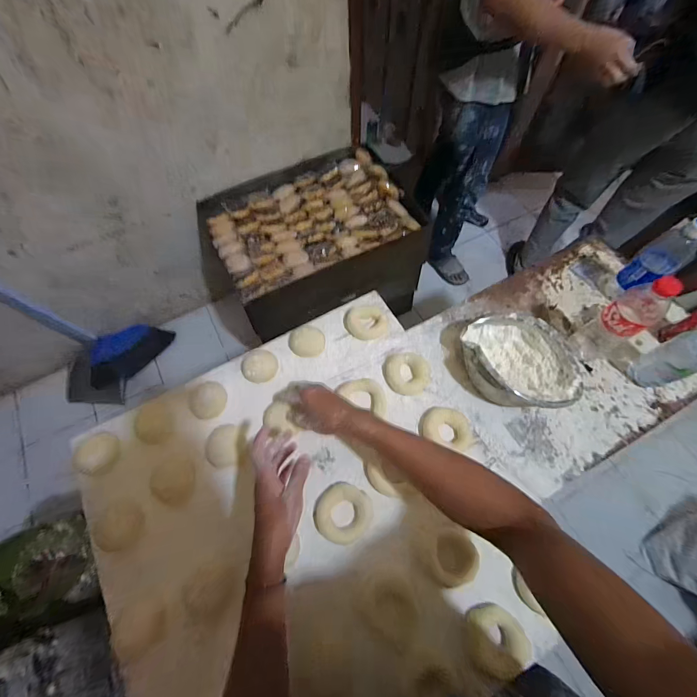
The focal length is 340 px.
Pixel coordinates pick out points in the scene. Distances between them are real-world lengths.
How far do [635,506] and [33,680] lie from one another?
174.7 centimetres

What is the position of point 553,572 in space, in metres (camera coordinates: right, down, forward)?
(0.181, 0.198, 0.298)

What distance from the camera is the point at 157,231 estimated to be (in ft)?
4.04

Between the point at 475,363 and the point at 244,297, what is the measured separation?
0.71 metres

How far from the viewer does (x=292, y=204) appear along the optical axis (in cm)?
121.0

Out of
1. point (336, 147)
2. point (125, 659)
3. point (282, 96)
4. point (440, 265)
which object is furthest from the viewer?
point (440, 265)

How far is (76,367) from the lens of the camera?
4.590 ft

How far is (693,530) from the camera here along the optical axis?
107.0 centimetres

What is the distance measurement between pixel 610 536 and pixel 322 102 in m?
1.88

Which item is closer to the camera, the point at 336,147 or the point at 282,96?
the point at 282,96

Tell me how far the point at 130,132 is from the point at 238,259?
1.447 ft

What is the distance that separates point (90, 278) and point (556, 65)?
210.8 centimetres

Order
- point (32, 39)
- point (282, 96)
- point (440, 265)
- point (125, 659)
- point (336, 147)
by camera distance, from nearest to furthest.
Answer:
point (125, 659)
point (32, 39)
point (282, 96)
point (336, 147)
point (440, 265)

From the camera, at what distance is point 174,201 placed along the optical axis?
3.843ft

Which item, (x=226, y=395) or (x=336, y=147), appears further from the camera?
(x=336, y=147)

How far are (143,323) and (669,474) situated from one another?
219.6 centimetres

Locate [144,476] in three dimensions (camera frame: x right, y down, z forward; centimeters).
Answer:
(-30.2, 19.0, 49.9)

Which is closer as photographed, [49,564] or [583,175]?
[49,564]

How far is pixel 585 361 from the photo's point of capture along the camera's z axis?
0.67 m

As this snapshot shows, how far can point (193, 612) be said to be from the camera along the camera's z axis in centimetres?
44.6

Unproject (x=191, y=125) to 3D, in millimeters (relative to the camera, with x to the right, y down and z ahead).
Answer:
(-467, -665, 1004)

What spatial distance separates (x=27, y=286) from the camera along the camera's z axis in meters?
1.22

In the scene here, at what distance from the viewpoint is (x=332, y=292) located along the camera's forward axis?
1191 mm
